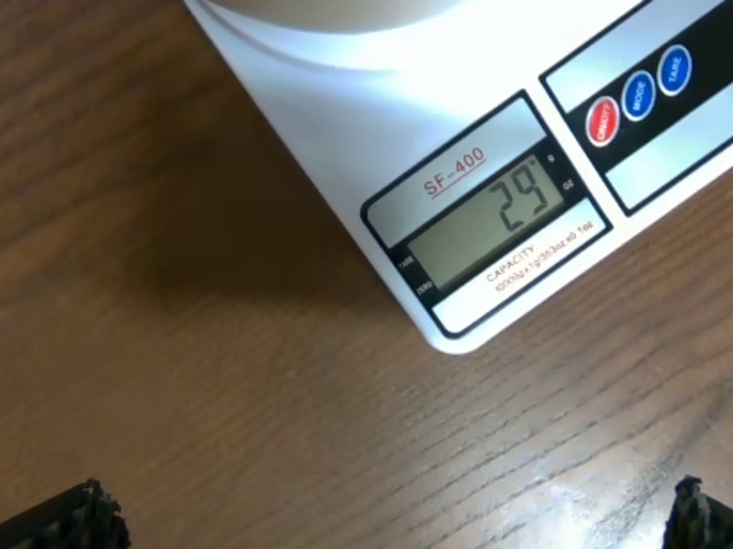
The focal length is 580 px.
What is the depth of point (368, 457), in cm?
21.6
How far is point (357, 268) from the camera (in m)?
0.214
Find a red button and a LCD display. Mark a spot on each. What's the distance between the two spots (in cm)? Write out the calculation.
Red button: at (603, 122), depth: about 19.2 cm
LCD display: at (491, 211), depth: about 19.3 cm
Difference in the image plane: about 4.7 cm
Depth difference = 19.3 - 19.2 = 0.1 cm
Total distance = sqrt(difference in the image plane^2 + depth difference^2) = sqrt(4.7^2 + 0.1^2) = 4.7 cm
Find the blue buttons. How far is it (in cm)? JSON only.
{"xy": [676, 72], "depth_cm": 19.1}
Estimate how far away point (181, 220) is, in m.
0.215
